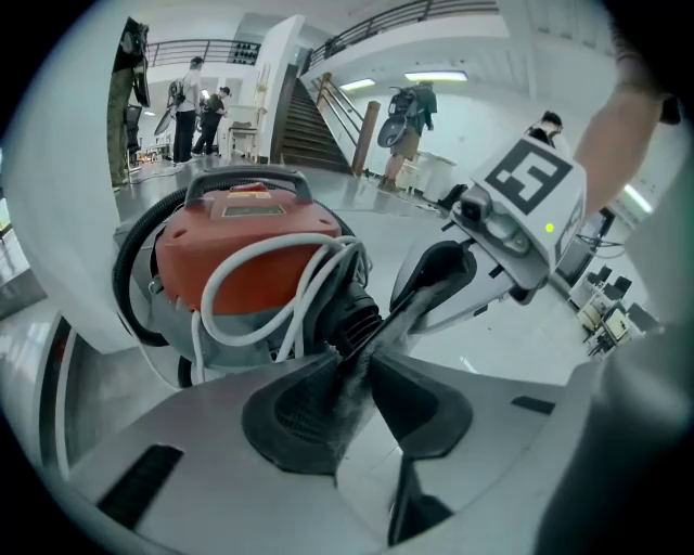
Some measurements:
point <465, 173> distance to camera: 217 centimeters
deeper object, point <270, 172> vs point <303, 199>: point <303, 199>
point <364, 142> depth from viewpoint: 216 centimeters
point <370, 246> depth (from camera): 53 centimeters
